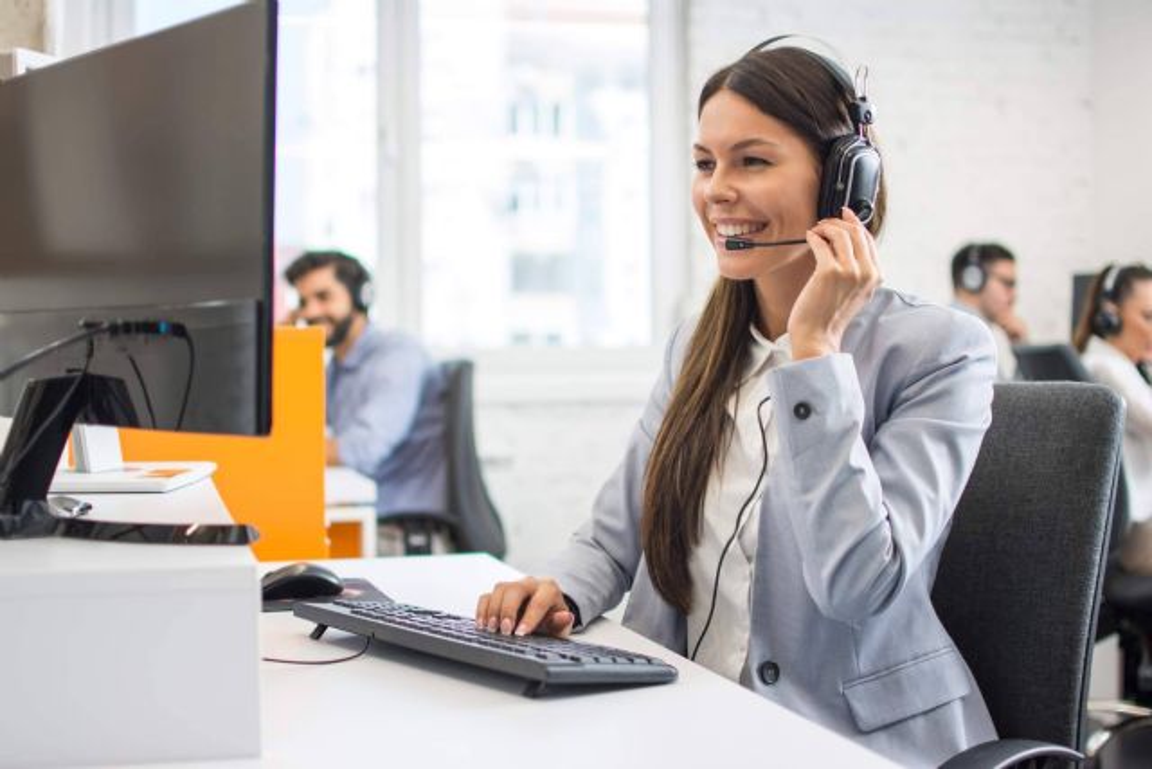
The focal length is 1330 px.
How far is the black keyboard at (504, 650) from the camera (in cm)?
109.2
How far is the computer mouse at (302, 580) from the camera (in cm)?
138.2
